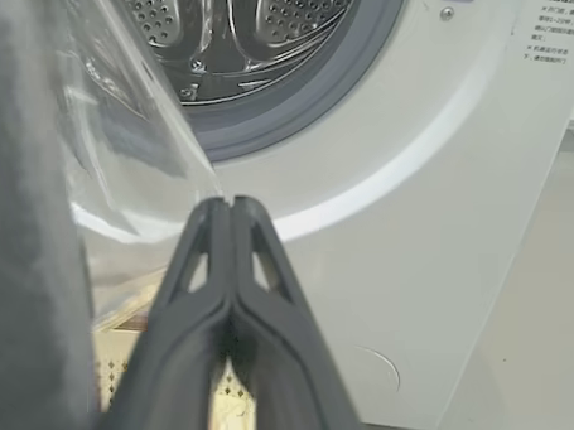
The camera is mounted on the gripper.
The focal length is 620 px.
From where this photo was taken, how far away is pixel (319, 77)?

About 17.2 inches.

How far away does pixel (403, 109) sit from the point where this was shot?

About 17.8 inches.

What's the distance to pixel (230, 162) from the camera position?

About 19.1 inches.

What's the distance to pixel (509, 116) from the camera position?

About 17.2 inches.

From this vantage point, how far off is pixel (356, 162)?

About 18.9 inches.

